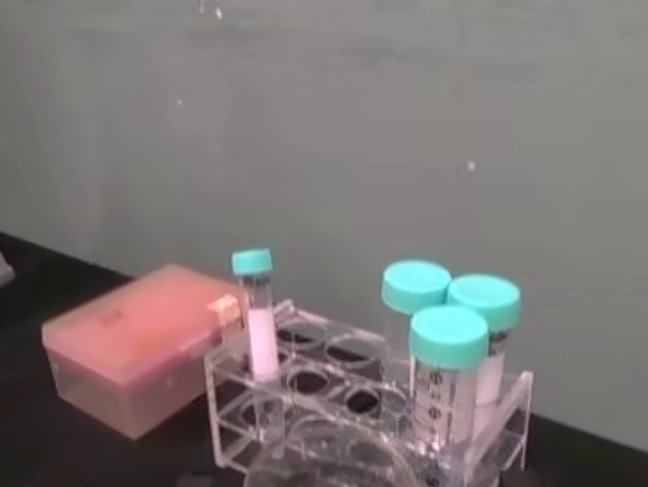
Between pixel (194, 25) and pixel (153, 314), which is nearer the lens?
Pixel (153, 314) is in front.
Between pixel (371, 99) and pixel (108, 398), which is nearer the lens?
Pixel (108, 398) is in front.
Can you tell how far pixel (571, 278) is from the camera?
Approximately 705 millimeters.
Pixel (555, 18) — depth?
624 millimeters, roughly.
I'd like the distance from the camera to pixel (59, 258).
Around 676 millimeters.
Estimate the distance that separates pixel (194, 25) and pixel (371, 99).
It's about 260 millimeters.
